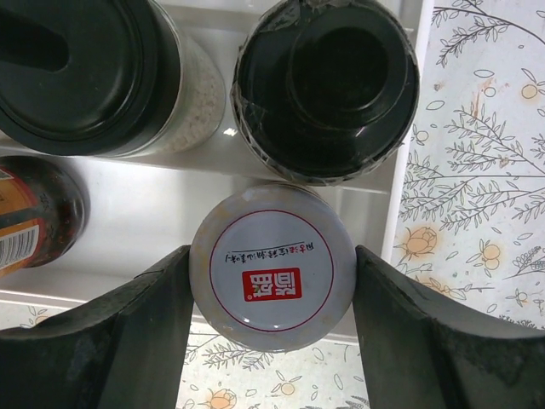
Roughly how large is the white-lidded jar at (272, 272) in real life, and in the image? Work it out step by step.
Physical size ≈ 6.0 cm
Edge pixels: (272, 184), (272, 350)
Size in the image = 350 − 184 = 166 px
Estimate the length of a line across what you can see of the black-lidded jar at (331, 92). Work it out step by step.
Physical size ≈ 5.5 cm
Edge pixels: (232, 92), (418, 92)
Size in the image = 418 − 232 = 186 px
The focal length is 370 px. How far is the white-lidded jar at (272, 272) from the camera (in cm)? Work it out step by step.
Distance from the camera = focal length × physical size / size in the image = 370 × 6.0 / 166 = 13.4 cm
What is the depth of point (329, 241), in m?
0.126
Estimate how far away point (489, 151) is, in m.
0.218
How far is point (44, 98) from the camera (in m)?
0.111
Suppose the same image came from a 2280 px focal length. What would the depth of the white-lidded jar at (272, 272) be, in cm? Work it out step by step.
Distance from the camera = focal length × physical size / size in the image = 2280 × 6.0 / 166 = 82.4 cm
